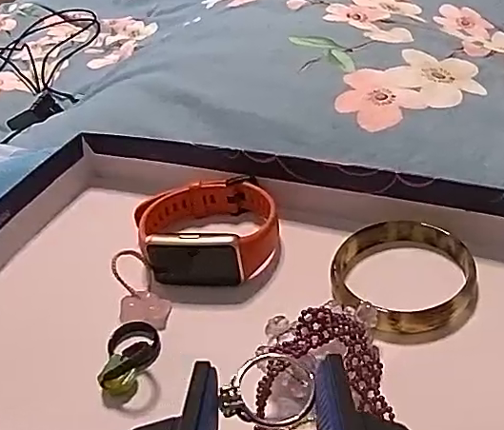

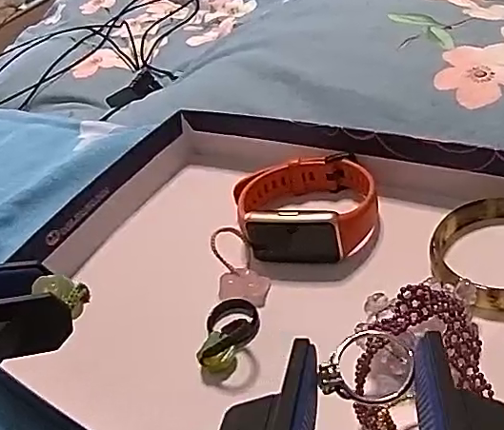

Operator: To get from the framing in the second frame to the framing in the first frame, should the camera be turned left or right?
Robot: right
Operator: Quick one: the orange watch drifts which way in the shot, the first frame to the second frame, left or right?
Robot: right
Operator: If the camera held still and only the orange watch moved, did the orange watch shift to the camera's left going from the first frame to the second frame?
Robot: no
